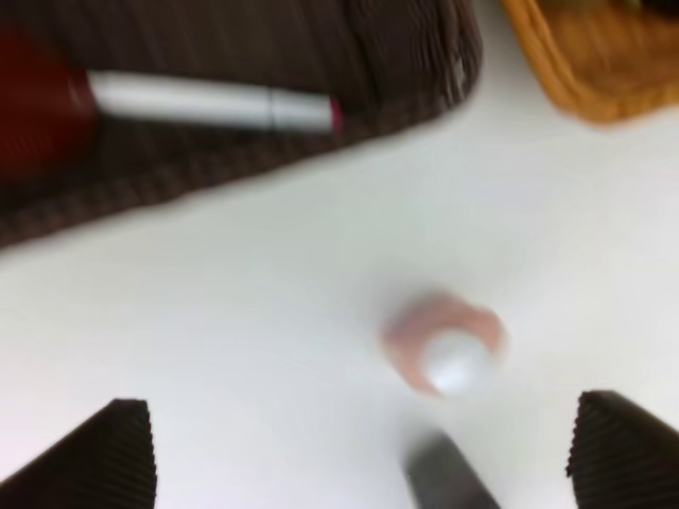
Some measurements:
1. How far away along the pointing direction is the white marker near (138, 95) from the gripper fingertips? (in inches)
9.6 inches
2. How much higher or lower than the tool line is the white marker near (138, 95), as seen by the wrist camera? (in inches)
up by 0.8 inches
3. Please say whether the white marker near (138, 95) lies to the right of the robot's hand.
no
